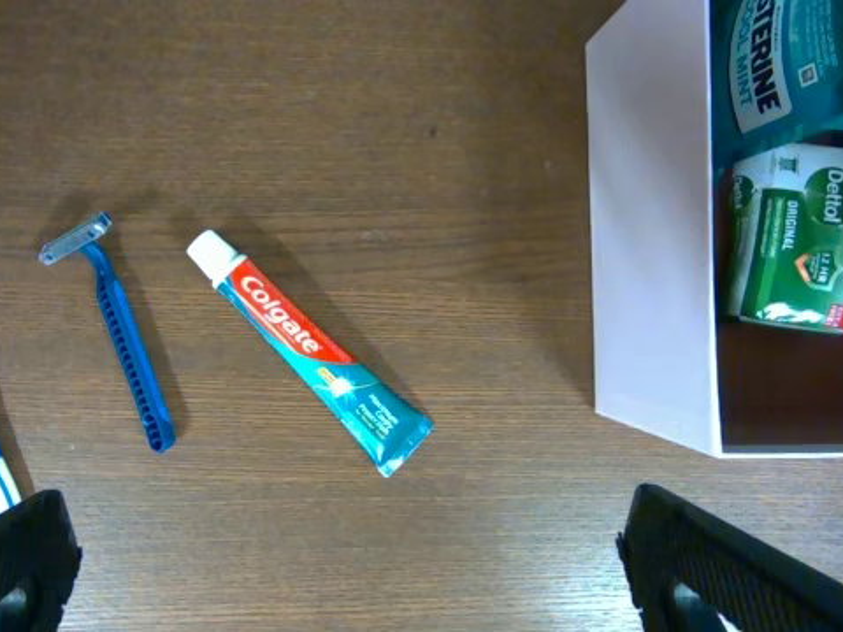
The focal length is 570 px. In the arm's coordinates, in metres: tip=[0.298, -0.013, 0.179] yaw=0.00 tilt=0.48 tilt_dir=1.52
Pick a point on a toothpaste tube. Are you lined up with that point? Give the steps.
Toothpaste tube: at (385, 423)
Where the gripper would land: (342, 399)
Offset right in the picture ≈ 0.021 m
Offset up in the picture ≈ -0.012 m
Picture right, in the arm's axes = (cos(yaw), sin(yaw)) = (cos(0.00), sin(0.00)) = (1.000, 0.000)
Picture up, in the arm's axes = (-sin(yaw), cos(yaw)) = (0.000, 1.000)
Move = offset right × picture right + offset up × picture up = 0.021 × (1.000, 0.000) + (-0.012) × (0.000, 1.000) = (0.021, -0.012) m
Goal = tip + move = (0.298, -0.013) + (0.021, -0.012) = (0.319, -0.025) m
Length of the move = √(0.021² + (-0.012)²) = 0.024 m
Lined up (within 0.02 m)? 0.024 ≥ 0.02, so no
